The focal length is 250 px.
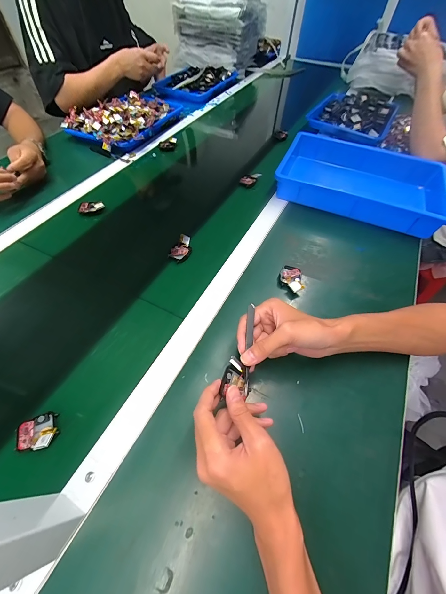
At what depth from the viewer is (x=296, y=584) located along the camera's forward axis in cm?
19.9

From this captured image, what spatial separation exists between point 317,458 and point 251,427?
0.405 feet

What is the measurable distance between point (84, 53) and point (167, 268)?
36.75 inches

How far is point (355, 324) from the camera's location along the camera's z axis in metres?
0.32

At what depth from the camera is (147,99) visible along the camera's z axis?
84.6cm

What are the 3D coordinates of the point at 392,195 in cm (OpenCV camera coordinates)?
(46.2, -27.8, 68.5)

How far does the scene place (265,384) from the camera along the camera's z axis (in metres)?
0.35

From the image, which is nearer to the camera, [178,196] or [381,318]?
[381,318]

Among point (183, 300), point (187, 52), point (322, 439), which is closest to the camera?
point (322, 439)

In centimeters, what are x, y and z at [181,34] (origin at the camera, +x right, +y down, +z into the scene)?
(-17.9, -112.1, 106.0)

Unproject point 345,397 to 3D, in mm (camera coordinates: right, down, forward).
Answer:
(170, 140, 346)

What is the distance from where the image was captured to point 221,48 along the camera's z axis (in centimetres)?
104.5

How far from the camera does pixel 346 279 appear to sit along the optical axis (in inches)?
18.55

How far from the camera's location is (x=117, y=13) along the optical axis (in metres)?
0.88

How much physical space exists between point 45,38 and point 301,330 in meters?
1.12

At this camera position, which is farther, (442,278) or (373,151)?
(442,278)

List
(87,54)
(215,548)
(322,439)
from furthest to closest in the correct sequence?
(87,54), (322,439), (215,548)

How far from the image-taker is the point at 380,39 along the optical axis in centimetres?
106.2

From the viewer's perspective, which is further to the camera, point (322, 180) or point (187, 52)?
point (187, 52)

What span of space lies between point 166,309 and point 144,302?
4.2 centimetres

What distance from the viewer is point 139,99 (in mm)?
838

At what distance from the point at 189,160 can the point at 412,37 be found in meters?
2.01

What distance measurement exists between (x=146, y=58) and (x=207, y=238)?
2.405 ft
